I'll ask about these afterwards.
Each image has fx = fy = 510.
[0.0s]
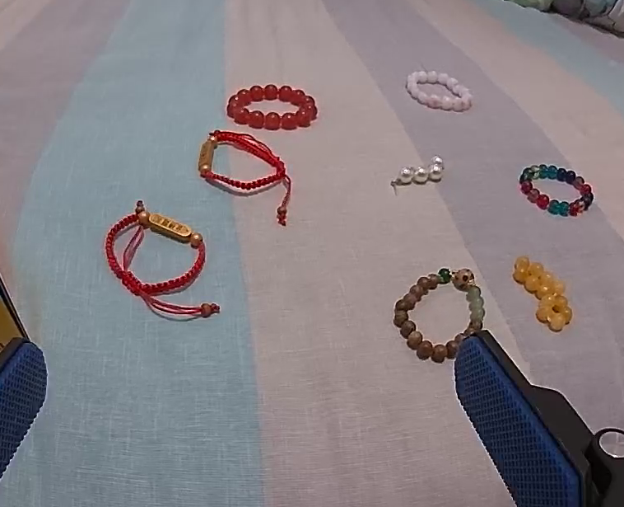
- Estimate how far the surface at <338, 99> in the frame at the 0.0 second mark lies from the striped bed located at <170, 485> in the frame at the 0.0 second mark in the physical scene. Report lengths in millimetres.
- 357 millimetres
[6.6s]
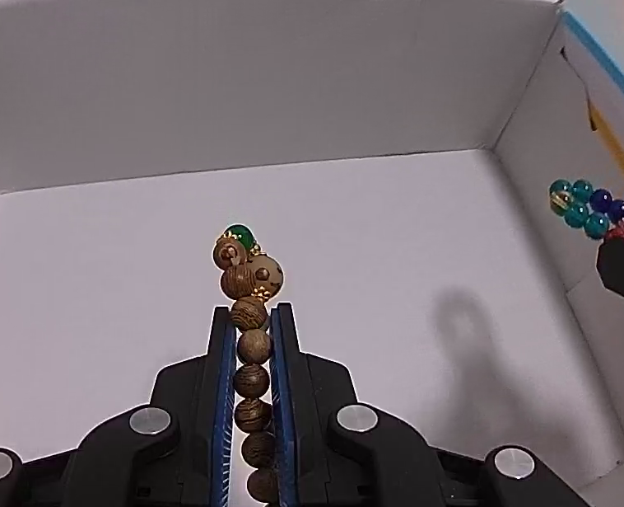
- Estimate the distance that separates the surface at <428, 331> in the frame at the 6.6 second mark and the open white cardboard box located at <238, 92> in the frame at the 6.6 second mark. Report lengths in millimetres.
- 151 millimetres
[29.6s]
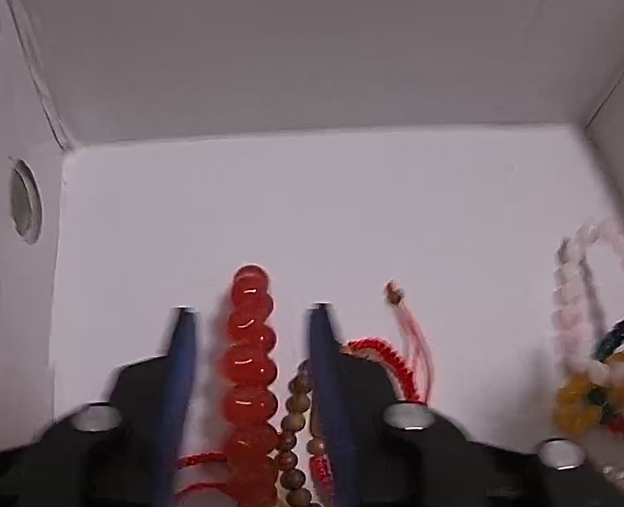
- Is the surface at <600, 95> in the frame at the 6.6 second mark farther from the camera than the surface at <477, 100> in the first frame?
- No
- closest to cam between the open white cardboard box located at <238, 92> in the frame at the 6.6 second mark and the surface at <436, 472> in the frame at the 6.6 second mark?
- The surface at <436, 472> in the frame at the 6.6 second mark
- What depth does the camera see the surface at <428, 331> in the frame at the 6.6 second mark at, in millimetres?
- 248 millimetres
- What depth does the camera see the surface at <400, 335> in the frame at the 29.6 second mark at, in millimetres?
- 217 millimetres
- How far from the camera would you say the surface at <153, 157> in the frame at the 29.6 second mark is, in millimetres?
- 238 millimetres
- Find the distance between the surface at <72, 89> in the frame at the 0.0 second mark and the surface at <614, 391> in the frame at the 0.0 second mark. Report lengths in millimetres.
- 514 millimetres
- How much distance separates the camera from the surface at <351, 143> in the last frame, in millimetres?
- 262 millimetres
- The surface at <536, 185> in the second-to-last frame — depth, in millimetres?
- 291 millimetres
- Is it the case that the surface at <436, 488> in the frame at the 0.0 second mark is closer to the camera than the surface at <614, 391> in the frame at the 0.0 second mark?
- Yes
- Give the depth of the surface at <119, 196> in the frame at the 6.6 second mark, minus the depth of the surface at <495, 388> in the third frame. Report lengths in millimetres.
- 46 millimetres
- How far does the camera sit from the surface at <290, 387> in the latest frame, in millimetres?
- 197 millimetres
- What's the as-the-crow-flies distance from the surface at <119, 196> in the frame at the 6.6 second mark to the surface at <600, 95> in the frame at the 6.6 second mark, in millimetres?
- 263 millimetres
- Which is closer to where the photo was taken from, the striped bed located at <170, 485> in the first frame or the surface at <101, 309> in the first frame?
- The striped bed located at <170, 485> in the first frame
